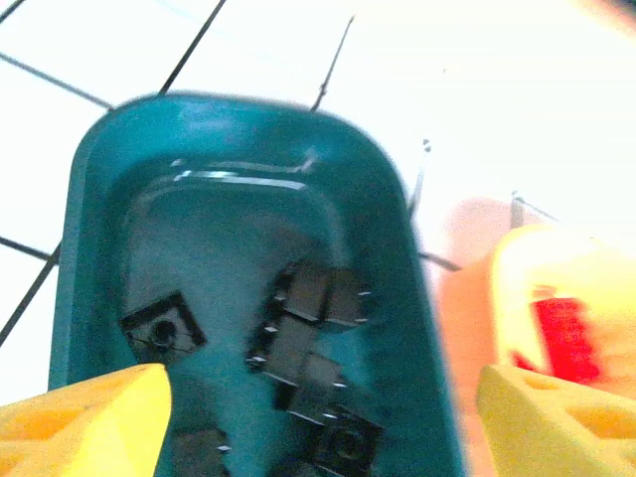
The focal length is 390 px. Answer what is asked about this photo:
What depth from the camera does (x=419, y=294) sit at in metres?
0.203

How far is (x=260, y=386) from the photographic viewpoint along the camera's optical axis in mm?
216

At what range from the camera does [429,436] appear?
191 millimetres

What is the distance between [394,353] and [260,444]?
0.086 m

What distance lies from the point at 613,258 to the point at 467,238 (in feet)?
0.325

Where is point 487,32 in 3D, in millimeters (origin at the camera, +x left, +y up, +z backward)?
(-151, 184, -343)

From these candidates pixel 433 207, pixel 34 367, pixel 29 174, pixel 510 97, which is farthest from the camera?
pixel 510 97

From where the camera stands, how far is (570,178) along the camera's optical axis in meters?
0.396

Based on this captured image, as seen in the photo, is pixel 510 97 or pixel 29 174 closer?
pixel 29 174

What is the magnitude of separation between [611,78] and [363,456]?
38.1 centimetres

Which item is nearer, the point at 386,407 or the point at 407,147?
the point at 386,407

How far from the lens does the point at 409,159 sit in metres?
0.322

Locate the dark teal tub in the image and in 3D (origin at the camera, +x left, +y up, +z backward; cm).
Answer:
[238,129], at (4.2, 6.1, -21.5)

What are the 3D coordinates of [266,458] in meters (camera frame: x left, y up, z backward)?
(0.026, -0.114, -0.205)

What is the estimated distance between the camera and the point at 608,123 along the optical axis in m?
0.387

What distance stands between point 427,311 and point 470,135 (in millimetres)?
226

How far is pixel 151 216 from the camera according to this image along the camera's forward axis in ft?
0.735

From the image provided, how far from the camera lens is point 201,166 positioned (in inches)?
9.27
